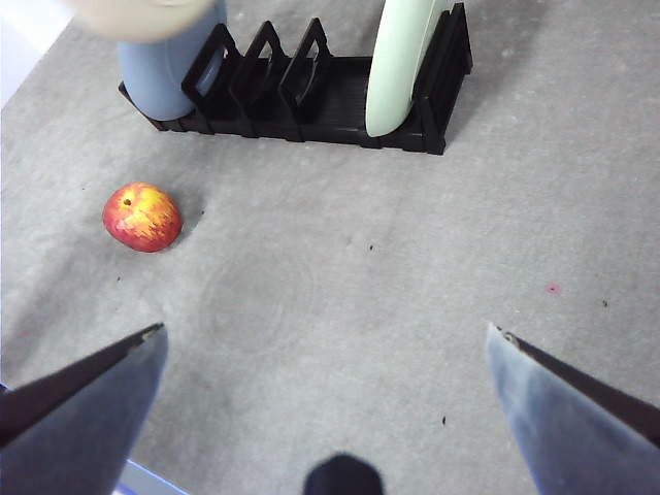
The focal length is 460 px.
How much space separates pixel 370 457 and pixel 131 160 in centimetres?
48.9

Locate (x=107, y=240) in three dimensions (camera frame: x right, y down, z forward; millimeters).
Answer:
(-281, -6, 569)

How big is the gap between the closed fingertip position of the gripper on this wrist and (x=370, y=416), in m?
0.27

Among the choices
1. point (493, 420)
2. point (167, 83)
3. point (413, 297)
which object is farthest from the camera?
point (167, 83)

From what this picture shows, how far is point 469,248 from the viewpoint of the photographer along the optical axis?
1.339 ft

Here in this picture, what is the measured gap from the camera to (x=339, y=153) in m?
0.51

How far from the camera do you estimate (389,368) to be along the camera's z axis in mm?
385

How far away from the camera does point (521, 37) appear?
1.623ft

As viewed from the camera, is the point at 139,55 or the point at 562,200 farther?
the point at 139,55

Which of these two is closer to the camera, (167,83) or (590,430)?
(590,430)

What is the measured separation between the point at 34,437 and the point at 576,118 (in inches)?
18.39

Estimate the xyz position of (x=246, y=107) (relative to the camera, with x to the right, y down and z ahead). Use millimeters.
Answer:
(-105, -159, 537)

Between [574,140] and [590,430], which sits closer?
[590,430]

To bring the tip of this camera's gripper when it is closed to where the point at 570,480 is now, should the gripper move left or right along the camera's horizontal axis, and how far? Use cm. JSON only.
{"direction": "right", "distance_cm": 4.9}

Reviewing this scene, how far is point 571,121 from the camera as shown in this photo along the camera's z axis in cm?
43.0

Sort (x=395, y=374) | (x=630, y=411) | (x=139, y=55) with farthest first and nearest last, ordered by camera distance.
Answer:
(x=139, y=55) > (x=395, y=374) > (x=630, y=411)

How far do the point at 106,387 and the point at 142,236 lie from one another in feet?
1.39

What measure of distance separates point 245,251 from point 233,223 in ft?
0.14

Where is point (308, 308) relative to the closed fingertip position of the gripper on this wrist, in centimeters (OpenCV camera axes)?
(-2.7, 3.3, 30.0)

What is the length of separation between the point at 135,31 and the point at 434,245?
1.005ft

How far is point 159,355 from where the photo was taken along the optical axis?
0.12 metres

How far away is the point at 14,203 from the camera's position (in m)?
0.67

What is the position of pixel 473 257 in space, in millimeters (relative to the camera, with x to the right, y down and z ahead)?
(117, 10, 403)

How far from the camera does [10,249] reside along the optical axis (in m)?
0.63

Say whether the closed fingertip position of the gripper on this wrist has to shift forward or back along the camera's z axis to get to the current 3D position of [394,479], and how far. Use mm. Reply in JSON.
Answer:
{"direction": "forward", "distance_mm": 213}

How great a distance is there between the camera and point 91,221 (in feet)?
1.96

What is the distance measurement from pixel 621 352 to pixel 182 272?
1.351 feet
